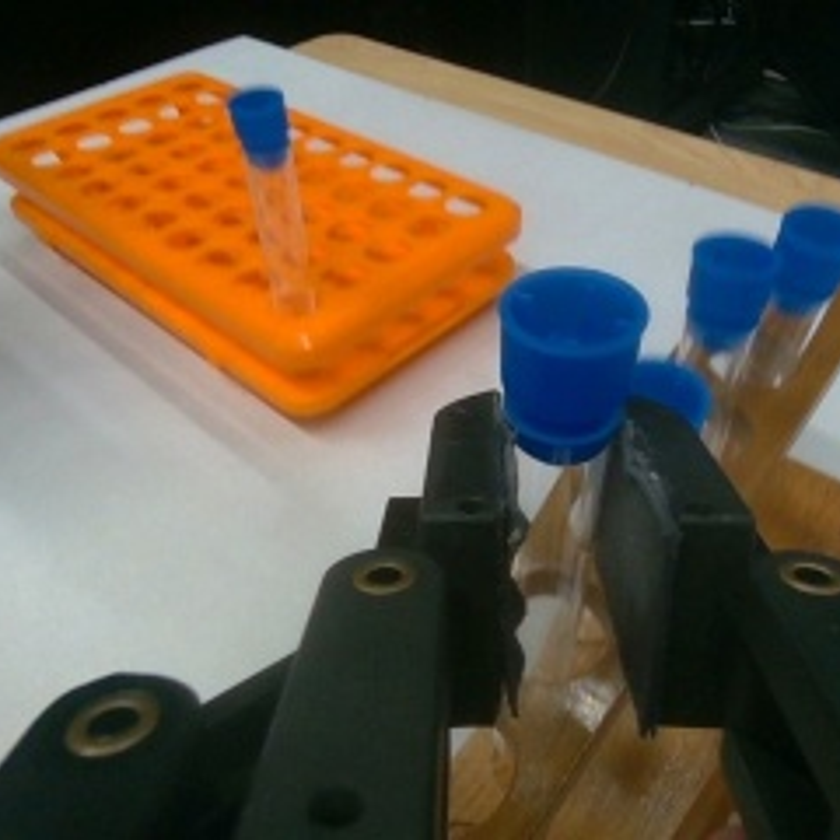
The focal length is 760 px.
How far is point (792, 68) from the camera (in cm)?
178.6
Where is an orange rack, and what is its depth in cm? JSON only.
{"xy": [120, 169], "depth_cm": 34.0}
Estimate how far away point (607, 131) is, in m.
0.511
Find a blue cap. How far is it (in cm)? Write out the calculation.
Position in the image: (575, 313)
Endpoints: (574, 267), (574, 460)
Size in pixels = 460 - 267 = 193 px
Real size: about 2.0 cm
Depth = focal length * real size / size in pixels = 760 * 2.0 / 193 = 7.9 cm
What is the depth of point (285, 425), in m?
0.290
